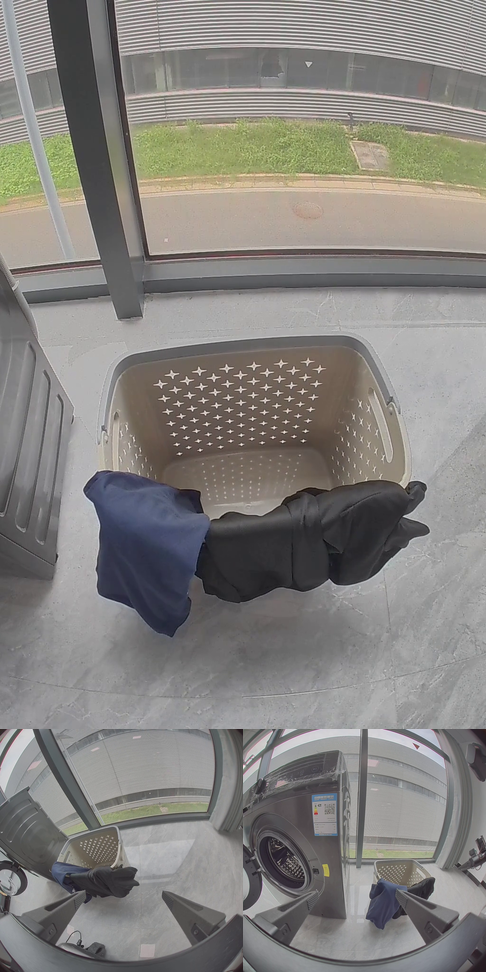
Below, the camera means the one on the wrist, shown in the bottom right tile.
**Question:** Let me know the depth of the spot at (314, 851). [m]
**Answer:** 0.223 m

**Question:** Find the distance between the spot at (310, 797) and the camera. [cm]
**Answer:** 15.6 cm

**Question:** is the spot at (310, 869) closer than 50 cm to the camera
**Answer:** yes

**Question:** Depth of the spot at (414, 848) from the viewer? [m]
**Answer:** 1.230 m

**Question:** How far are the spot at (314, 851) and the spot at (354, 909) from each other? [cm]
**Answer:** 57.7 cm

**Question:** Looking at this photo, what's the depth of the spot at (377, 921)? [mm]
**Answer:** 388 mm

